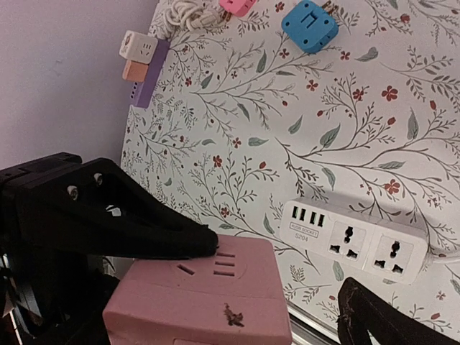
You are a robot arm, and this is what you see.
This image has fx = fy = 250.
Q: Say the depth of the adapter at (x=309, y=25).
[A] 173 mm
[B] 249 mm
A: [B]
Q: how do i move the hand so it points straight at the adapter at (x=309, y=25), left/right and up/down
[A] left: 94 mm, then up: 142 mm
[B] right: 94 mm, then up: 142 mm
[C] left: 94 mm, then down: 142 mm
[D] right: 94 mm, then down: 142 mm
A: [B]
Q: How far laterally do the gripper fingers have to travel to be aligned with the pink power strip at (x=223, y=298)? A rough figure will do.
A: left: 4 mm
